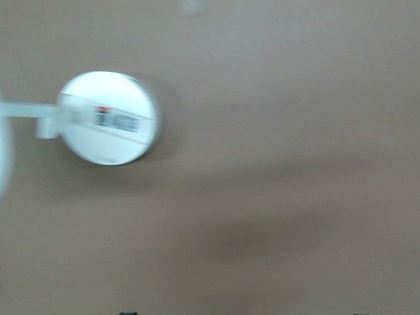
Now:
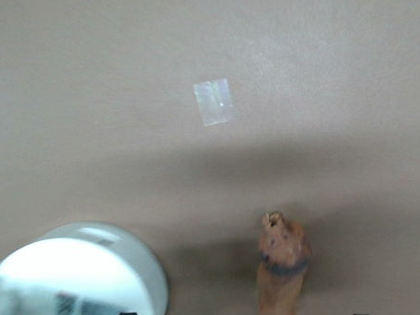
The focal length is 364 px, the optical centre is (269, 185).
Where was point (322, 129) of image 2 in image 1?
[250, 20]
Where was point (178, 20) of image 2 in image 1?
out of view
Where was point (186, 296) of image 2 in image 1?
[172, 122]
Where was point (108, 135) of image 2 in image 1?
[128, 19]
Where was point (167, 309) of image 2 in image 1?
[160, 131]
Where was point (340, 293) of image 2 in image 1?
[263, 122]
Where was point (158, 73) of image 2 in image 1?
out of view
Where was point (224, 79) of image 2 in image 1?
out of view
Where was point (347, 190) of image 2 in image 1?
[265, 57]
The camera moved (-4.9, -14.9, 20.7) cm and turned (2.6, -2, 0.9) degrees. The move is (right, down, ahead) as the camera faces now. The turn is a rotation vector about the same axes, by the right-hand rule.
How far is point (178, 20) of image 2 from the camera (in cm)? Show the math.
In image 1: out of view, so can't triangulate
Depth by eye: about 24.5 cm
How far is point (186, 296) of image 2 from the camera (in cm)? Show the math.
In image 1: (172, 122)
Lens distortion: small
With the camera's turn undone = (172, 122) rotated by (-2.6, 2, -0.9) degrees = (185, 141)
Shift in y = 141 - 296 = -155 px
Pixels from centre = 141 - 185 = -44 px
Depth = (focal length * move down - pixels from centre * move ahead) / shift = (364 * (-14.9) - (-44) * 20.7) / (-155) = (-5423.6 - (-910.8)) / (-155) = -4512.8 / (-155) = 29.1 cm
